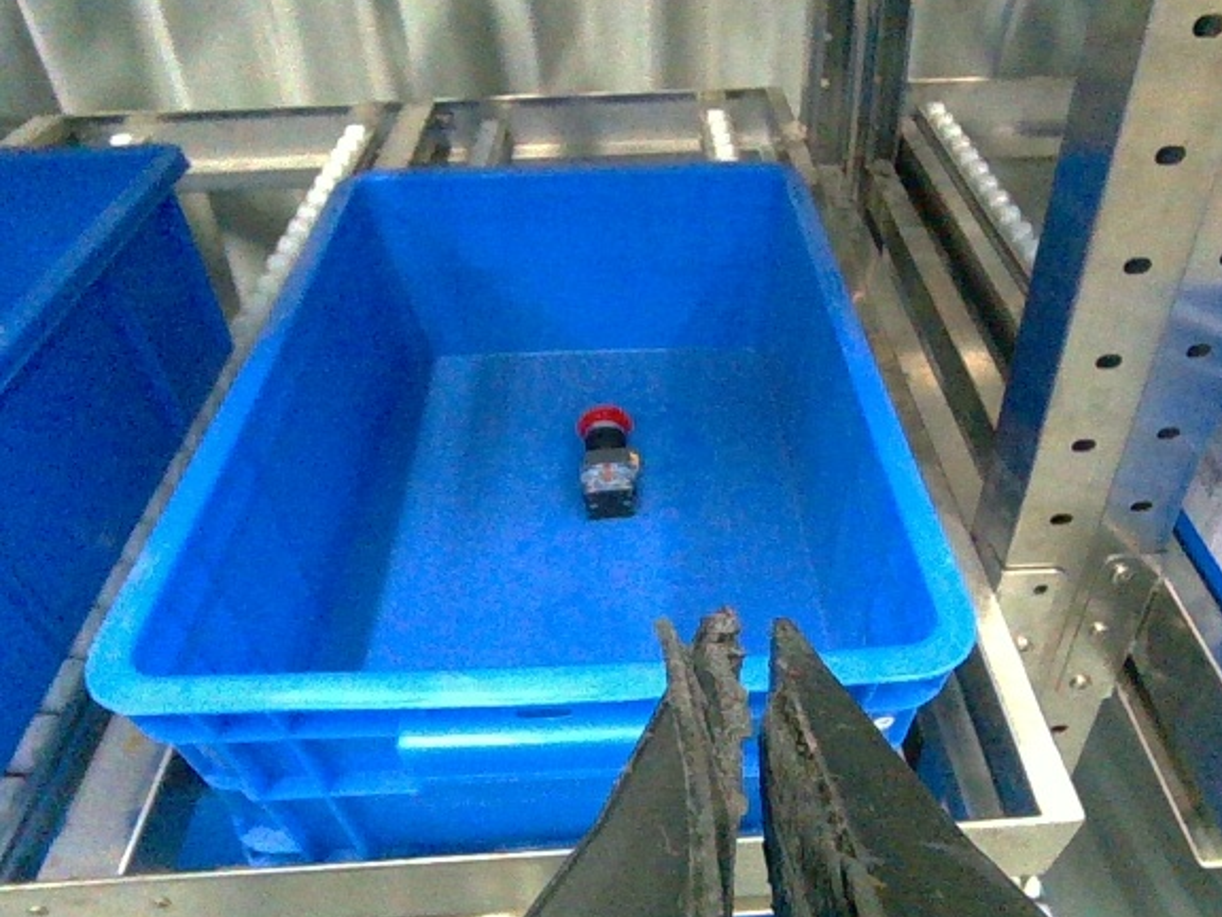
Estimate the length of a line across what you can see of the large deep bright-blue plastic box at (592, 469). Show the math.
Real span: about 33.9 cm
Endpoints: (108, 620), (880, 380)
Span in the image = sqrt((880 - 108)^2 + (620 - 380)^2) = 808 px
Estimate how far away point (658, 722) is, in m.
0.081
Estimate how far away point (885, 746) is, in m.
0.077
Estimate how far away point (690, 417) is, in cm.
65.4
